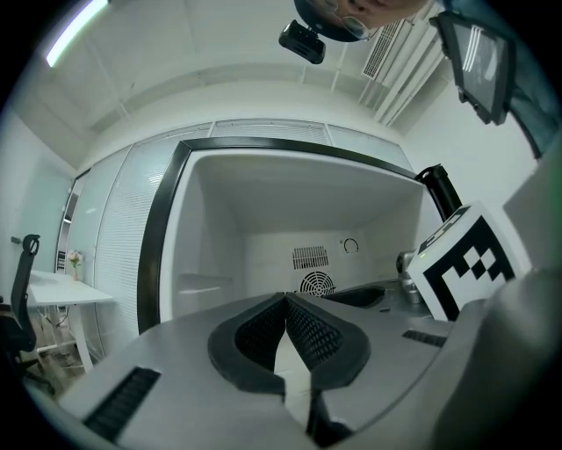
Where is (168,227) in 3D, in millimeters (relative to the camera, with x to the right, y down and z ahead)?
(-81, 1, 77)

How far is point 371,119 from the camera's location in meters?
1.311

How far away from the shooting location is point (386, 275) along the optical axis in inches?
10.58

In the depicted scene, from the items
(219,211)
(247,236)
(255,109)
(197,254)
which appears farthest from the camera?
(255,109)

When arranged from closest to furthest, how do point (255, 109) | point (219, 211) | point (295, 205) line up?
point (219, 211) < point (295, 205) < point (255, 109)

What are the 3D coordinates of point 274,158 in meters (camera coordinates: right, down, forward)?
(-0.008, -0.065, 0.122)

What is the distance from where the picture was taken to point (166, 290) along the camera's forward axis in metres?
0.062

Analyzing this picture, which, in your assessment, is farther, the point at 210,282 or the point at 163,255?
the point at 210,282

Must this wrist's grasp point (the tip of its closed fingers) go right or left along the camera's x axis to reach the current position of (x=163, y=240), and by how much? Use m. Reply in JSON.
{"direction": "left", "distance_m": 0.090}

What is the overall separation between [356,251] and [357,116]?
1.894 m

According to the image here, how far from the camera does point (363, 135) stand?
3.841ft

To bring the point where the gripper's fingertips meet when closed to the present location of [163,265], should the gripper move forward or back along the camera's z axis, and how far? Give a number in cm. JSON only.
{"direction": "back", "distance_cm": 4.2}

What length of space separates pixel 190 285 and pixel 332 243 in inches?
12.44

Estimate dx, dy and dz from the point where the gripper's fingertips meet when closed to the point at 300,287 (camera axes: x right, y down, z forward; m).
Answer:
(0.031, 0.083, 0.162)

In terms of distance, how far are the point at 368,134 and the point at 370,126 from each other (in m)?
0.235

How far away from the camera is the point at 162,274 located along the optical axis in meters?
0.065

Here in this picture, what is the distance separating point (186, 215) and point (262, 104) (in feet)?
5.543

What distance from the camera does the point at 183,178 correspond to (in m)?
0.093

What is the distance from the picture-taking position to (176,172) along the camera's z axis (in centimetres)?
9.2

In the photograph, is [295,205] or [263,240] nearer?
[295,205]

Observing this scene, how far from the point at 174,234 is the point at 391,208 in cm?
34.7

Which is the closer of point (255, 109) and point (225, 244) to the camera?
point (225, 244)

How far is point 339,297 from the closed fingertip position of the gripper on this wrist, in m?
0.088

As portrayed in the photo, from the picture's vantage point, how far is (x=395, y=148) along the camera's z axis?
47.67 inches

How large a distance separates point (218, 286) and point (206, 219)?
8.2cm

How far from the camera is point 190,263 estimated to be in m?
0.089

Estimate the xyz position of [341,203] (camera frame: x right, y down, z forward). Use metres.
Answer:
(0.099, -0.037, 0.213)
